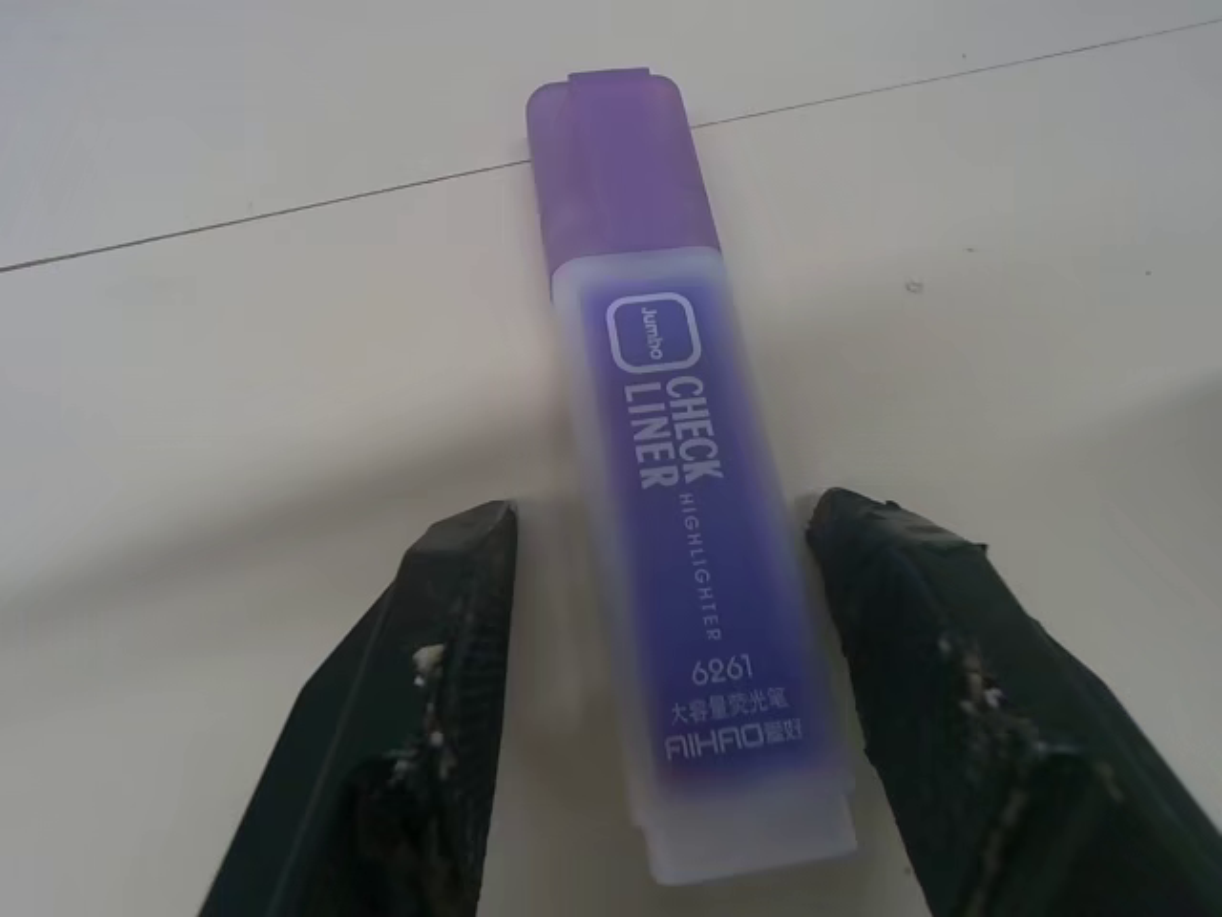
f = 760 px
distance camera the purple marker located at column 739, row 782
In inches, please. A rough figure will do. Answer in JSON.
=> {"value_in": 3}
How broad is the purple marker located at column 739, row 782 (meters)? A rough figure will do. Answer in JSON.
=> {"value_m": 0.02}
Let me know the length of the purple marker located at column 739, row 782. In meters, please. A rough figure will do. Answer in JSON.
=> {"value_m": 0.11}
